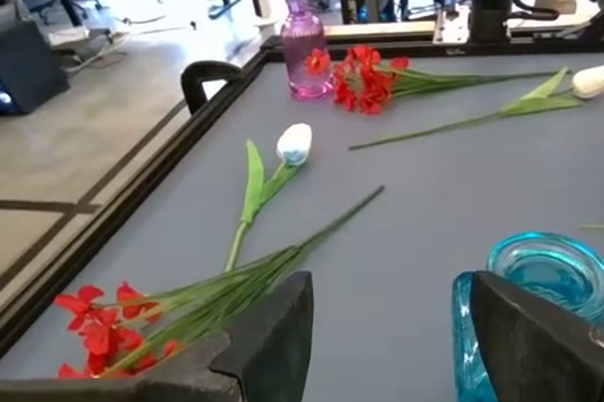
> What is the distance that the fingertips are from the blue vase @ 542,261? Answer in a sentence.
Right now, the blue vase @ 542,261 is 9.3 cm from the gripper tips.
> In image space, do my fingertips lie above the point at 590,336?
Yes.
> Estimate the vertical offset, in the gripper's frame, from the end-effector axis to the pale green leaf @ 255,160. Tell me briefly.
You'd move 4.0 cm down.
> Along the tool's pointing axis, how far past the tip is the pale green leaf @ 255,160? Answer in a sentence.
To be level with the pale green leaf @ 255,160, the gripper must still advance 34.2 cm.
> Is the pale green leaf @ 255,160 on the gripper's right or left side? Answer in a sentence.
With respect to the fingers, the pale green leaf @ 255,160 is located on the left.
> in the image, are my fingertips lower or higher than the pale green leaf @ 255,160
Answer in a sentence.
In the image, the fingertips appear lower than the pale green leaf @ 255,160.
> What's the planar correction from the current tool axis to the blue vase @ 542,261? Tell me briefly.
You'd move 6.7 cm right and 2.0 cm down.
